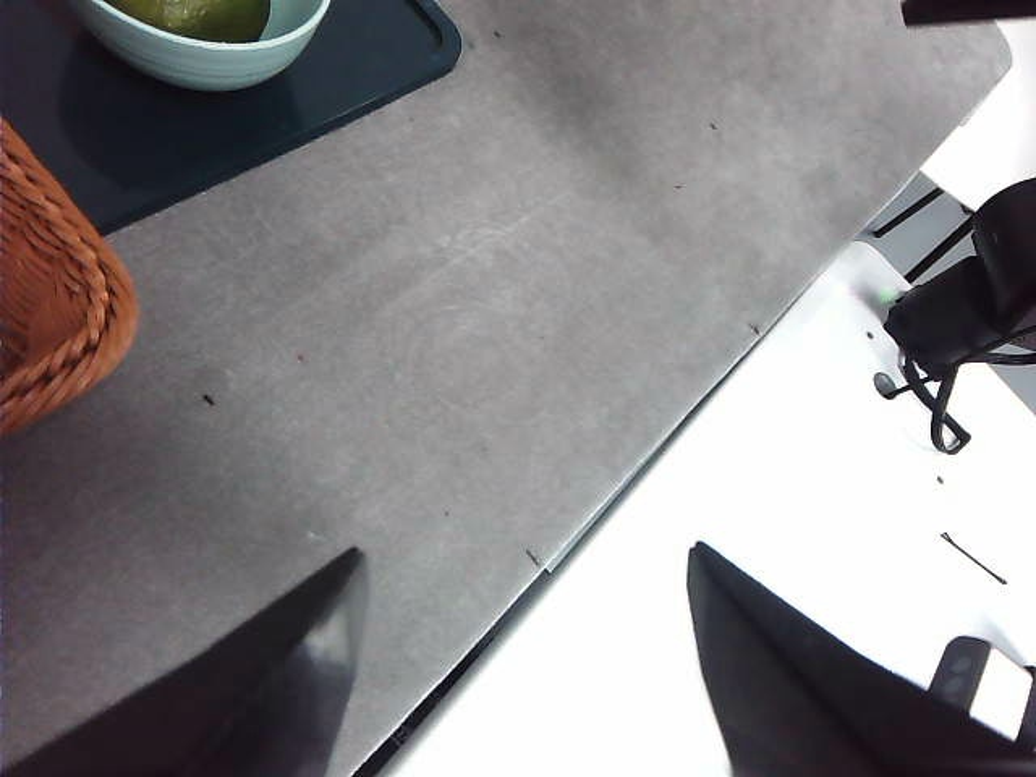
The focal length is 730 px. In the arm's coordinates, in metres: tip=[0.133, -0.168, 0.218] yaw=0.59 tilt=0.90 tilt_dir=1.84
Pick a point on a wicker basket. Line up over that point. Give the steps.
Wicker basket: pixel (67, 287)
Where the gripper would land: (345, 689)
Offset right in the picture ~ -0.117 m
Offset up in the picture ~ 0.119 m
Picture right, in the arm's axes = (cos(yaw), sin(yaw)) = (cos(0.59), sin(0.59)) = (0.831, 0.556)
Picture up, in the arm's axes = (-sin(yaw), cos(yaw)) = (-0.556, 0.831)
Move = offset right * picture right + offset up * picture up = -0.117 * (0.831, 0.556) + 0.119 * (-0.556, 0.831) = (-0.163, 0.034) m
Goal = tip + move = (0.133, -0.168) + (-0.163, 0.034) = (-0.030, -0.134) m
Distance to move = sqrt((-0.163)**2 + 0.034**2) = 0.167 m
Lined up before the move (within 0.02 m)? 0.167 >= 0.02, so no
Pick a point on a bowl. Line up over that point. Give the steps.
Bowl: pixel (206, 65)
Where the gripper would land: (345, 689)
Offset right in the picture ~ -0.097 m
Offset up in the picture ~ 0.248 m
Picture right, in the arm's axes = (cos(yaw), sin(yaw)) = (cos(0.59), sin(0.59)) = (0.831, 0.556)
Picture up, in the arm's axes = (-sin(yaw), cos(yaw)) = (-0.556, 0.831)
Move = offset right * picture right + offset up * picture up = -0.097 * (0.831, 0.556) + 0.248 * (-0.556, 0.831) = (-0.218, 0.152) m
Goal = tip + move = (0.133, -0.168) + (-0.218, 0.152) = (-0.085, -0.016) m
Distance to move = sqrt((-0.218)**2 + 0.152**2) = 0.266 m
Lined up before the move (within 0.02 m)? 0.266 >= 0.02, so no
